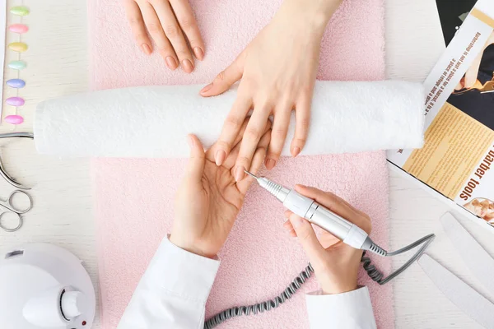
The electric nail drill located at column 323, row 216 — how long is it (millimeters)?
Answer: 184
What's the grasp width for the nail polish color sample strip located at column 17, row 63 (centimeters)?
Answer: 2.2
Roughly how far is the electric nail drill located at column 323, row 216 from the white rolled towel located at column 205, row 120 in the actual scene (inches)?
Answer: 6.7
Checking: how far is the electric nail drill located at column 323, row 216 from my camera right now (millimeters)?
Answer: 702
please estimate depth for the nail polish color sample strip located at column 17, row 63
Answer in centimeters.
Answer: 82.4
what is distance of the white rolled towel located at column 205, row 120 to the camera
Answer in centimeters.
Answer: 74.4
